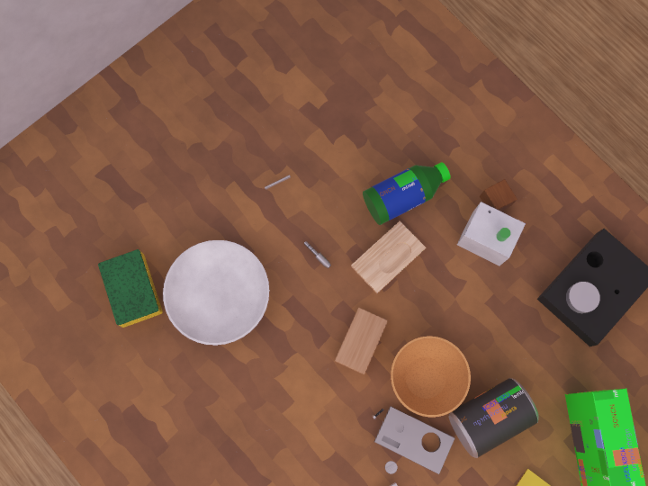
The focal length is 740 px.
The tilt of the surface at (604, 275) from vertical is 90 deg.
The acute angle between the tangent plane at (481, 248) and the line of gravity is 1 deg.
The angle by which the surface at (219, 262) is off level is 31 deg.
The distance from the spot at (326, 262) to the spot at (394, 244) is 11.2 centimetres.
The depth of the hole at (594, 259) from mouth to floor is 3.1 centimetres.
